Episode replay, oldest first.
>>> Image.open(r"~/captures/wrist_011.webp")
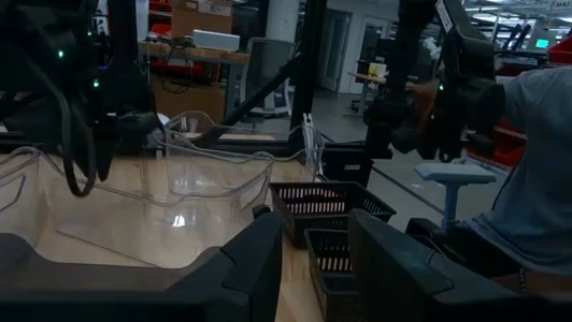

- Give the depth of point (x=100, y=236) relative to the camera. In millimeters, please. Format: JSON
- {"result_mm": 423}
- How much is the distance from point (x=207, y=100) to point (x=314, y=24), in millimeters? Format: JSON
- {"result_mm": 1768}
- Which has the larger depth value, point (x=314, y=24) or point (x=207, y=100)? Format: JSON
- {"result": "point (x=207, y=100)"}
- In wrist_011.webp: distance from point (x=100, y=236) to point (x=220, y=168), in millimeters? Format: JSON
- {"result_mm": 271}
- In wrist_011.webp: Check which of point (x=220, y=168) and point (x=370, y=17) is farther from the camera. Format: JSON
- {"result": "point (x=370, y=17)"}
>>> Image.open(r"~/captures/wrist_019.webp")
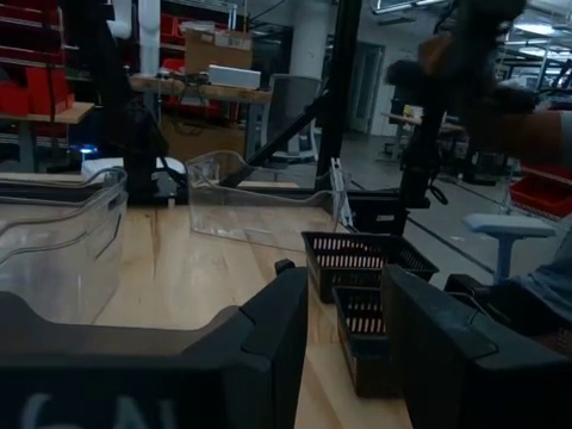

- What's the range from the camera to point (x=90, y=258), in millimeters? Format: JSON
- {"result_mm": 357}
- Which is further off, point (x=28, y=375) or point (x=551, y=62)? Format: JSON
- {"result": "point (x=551, y=62)"}
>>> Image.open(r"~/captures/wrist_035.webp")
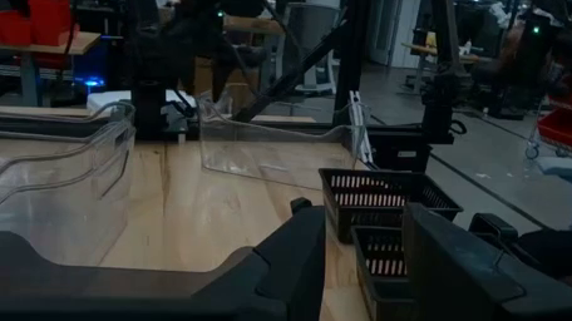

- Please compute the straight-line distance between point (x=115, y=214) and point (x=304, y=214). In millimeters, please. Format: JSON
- {"result_mm": 371}
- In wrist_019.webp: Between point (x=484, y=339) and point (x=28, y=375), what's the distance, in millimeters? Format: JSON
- {"result_mm": 62}
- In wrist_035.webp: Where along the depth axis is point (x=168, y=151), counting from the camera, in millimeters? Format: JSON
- {"result_mm": 684}
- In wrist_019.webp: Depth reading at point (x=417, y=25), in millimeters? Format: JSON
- {"result_mm": 4300}
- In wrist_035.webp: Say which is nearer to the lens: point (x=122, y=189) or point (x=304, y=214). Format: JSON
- {"result": "point (x=304, y=214)"}
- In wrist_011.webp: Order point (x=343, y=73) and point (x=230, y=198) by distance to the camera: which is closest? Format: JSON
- {"result": "point (x=230, y=198)"}
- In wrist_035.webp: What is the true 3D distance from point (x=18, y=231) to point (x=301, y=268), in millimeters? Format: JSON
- {"result_mm": 332}
